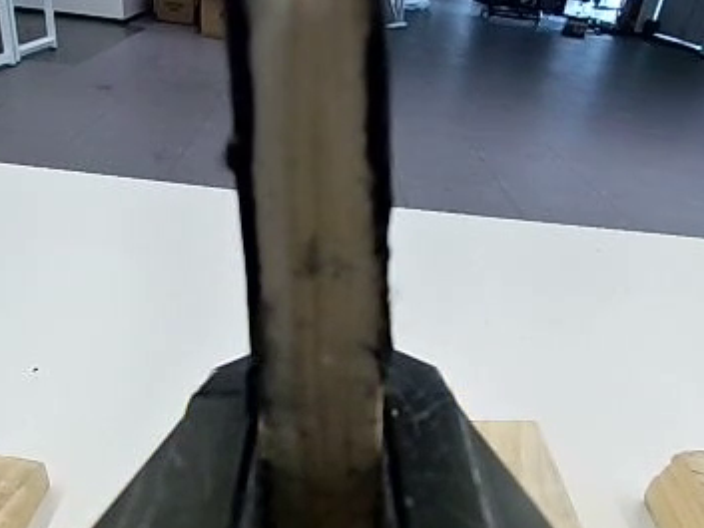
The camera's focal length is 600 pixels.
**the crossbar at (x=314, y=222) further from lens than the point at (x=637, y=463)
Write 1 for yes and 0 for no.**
0

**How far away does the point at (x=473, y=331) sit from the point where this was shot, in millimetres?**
about 285 millimetres

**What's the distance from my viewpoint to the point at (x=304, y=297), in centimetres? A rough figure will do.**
about 6 centimetres

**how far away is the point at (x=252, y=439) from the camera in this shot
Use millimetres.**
about 68 millimetres

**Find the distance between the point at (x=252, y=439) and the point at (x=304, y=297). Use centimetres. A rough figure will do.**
about 2 centimetres

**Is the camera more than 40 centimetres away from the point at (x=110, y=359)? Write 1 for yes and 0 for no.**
0

